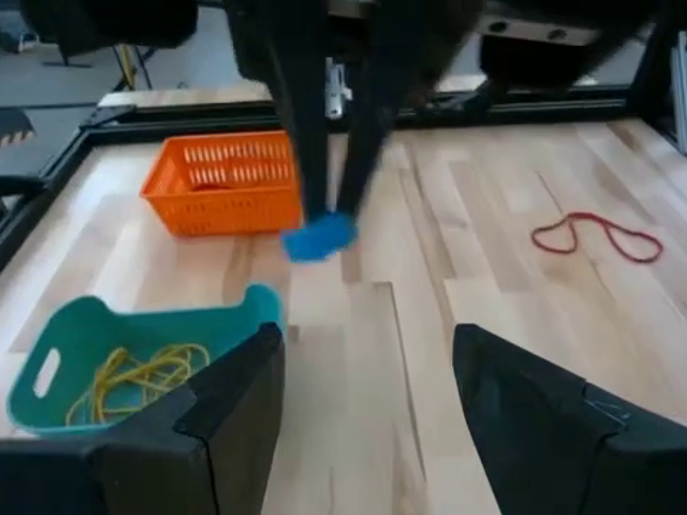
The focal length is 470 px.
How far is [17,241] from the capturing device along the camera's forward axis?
444 mm

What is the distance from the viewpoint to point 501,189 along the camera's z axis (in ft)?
1.644

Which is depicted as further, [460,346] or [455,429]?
[455,429]

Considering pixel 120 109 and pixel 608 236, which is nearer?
pixel 608 236

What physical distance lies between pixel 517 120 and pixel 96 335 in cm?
54.6

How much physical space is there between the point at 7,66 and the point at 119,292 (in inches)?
161.35

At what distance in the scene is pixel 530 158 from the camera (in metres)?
0.548

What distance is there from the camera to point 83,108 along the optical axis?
282.1 centimetres

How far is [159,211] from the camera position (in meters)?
0.422

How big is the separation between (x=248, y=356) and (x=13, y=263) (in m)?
0.450

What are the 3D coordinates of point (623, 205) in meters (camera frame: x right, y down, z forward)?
(0.283, -0.053, 0.475)

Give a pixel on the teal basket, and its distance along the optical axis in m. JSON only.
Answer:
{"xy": [133, 375], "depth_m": 0.322}

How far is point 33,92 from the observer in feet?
9.975

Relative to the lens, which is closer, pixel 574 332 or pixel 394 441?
pixel 394 441

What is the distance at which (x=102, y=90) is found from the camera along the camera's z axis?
301.8 cm

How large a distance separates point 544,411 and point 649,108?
2.222 ft

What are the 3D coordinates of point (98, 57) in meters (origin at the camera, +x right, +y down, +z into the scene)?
(-1.884, -1.531, 3.486)

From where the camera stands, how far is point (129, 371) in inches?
12.92
